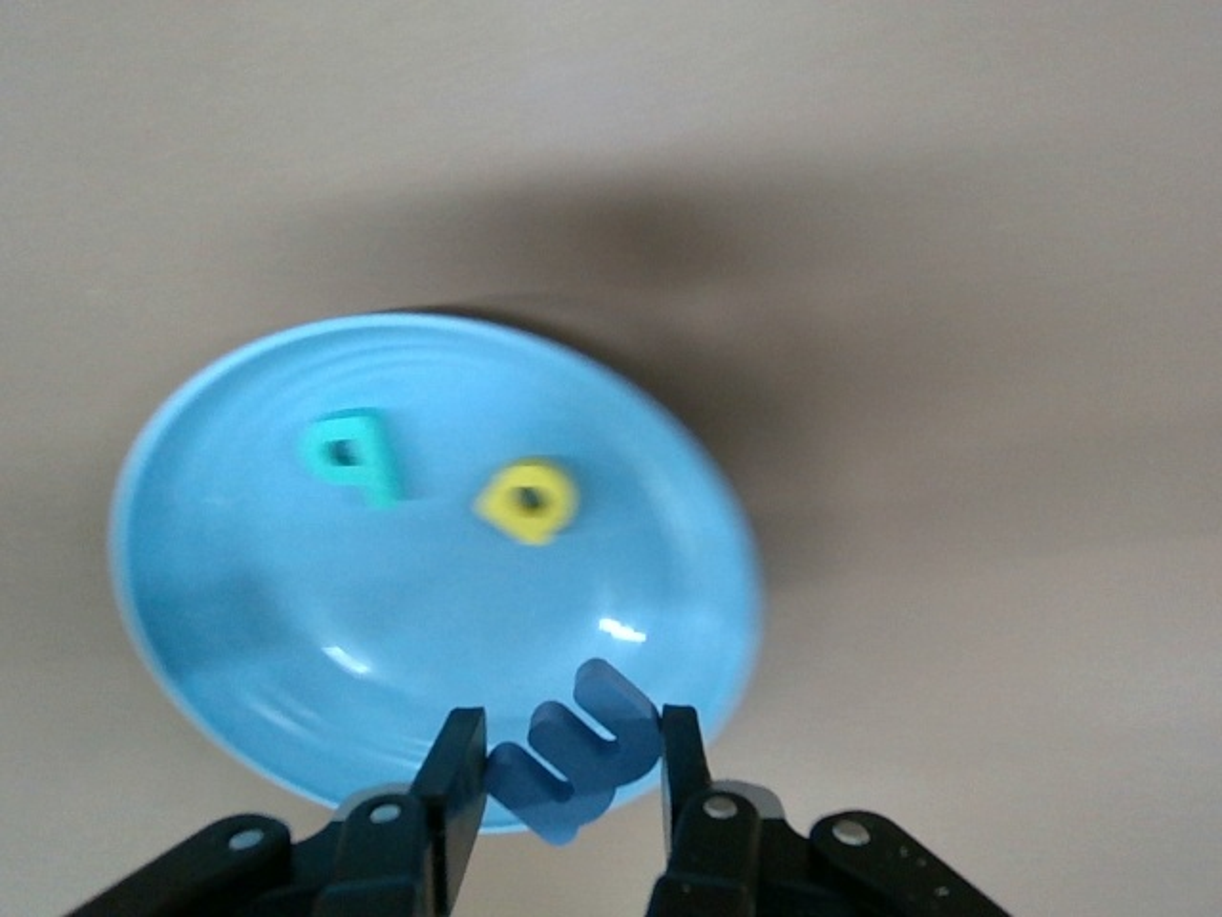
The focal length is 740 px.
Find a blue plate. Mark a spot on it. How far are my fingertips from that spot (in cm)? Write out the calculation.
Where the fingertips would meet: pixel (570, 746), depth ≈ 16.4 cm
Blue plate: pixel (337, 577), depth ≈ 25.0 cm
Forward = object depth - fingertip depth = 25.0 - 16.4 = 8.6 cm
Right of the fingertips ≈ -8.5 cm
Down from the fingertips ≈ -2.5 cm
Total distance = sqrt(forward^2 + right^2 + down^2) = sqrt(8.6^2 + (-8.5)^2 + (-2.5)^2) = 12.3 cm
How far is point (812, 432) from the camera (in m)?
0.23
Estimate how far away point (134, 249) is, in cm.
20.7
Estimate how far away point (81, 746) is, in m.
0.29
